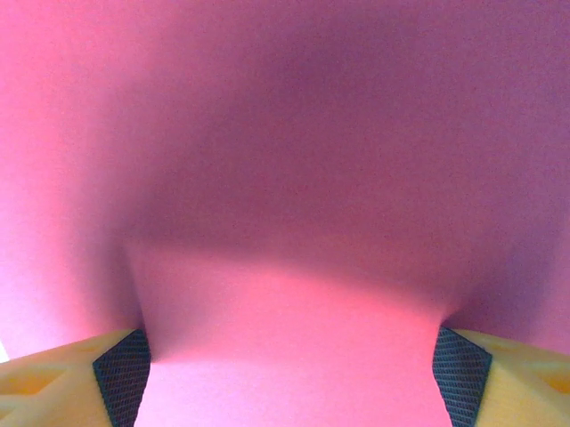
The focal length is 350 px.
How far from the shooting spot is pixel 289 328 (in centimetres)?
9.2

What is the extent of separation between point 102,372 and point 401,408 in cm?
8.2

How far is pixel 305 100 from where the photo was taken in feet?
0.23

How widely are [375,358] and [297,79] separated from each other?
74mm

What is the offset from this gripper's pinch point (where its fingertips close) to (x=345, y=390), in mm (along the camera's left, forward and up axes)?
(-15, 6, -15)

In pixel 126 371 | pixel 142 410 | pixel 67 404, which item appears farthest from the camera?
pixel 142 410

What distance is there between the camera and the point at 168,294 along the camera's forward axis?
0.09m

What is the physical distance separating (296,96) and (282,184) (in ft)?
0.06

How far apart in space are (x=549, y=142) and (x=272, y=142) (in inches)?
2.32

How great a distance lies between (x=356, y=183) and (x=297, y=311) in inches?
1.43

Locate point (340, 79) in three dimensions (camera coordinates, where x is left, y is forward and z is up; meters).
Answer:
(-0.011, 0.070, 0.028)

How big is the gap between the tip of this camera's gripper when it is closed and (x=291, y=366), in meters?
0.008

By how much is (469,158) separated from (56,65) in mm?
88

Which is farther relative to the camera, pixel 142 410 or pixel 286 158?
pixel 142 410

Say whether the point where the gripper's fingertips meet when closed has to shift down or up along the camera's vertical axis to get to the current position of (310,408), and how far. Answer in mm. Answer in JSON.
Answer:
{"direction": "down", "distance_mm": 22}

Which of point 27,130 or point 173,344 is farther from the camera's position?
point 173,344

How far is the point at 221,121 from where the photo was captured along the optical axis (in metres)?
0.07

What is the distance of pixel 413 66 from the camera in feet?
0.22

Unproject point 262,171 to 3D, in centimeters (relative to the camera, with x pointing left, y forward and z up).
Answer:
(0.5, 7.7, 1.0)

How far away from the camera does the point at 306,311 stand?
0.09 m

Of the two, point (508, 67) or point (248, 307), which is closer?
point (508, 67)

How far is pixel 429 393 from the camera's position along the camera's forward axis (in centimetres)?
9.9

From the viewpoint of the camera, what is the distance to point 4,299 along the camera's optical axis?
90 mm

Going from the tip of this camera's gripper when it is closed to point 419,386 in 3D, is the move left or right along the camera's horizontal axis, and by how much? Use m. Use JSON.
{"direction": "right", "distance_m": 0.036}

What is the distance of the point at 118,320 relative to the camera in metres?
0.09

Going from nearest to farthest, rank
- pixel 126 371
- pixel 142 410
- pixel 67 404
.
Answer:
pixel 67 404 → pixel 126 371 → pixel 142 410

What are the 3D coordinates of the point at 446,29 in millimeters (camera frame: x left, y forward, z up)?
(-31, 66, 36)
